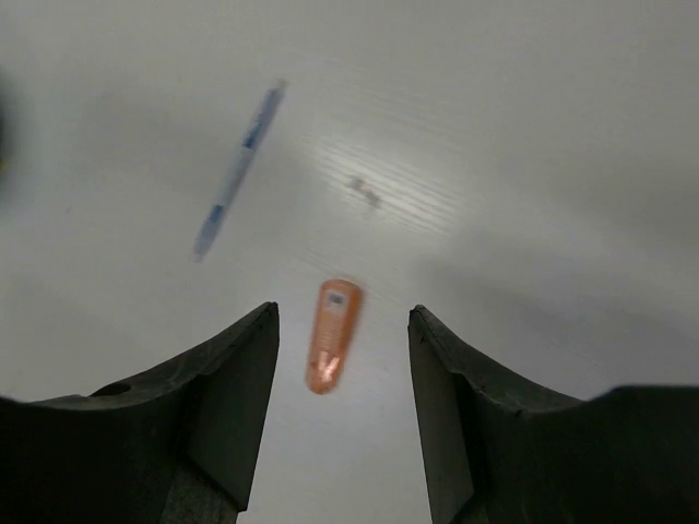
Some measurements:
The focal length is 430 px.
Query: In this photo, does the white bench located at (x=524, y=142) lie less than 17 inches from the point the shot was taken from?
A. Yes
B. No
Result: A
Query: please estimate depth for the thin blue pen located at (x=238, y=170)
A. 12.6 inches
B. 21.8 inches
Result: A
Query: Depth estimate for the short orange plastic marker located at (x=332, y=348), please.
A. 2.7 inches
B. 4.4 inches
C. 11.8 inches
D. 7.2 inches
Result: C
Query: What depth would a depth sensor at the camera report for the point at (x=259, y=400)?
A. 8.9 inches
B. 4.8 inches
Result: B
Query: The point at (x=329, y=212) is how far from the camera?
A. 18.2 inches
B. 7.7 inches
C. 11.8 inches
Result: C
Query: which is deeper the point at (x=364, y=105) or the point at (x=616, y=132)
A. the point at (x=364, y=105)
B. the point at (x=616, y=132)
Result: A
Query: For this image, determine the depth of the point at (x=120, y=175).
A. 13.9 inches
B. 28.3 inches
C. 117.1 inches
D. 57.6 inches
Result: A
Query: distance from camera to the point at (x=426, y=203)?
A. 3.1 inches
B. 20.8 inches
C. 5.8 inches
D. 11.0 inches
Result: D
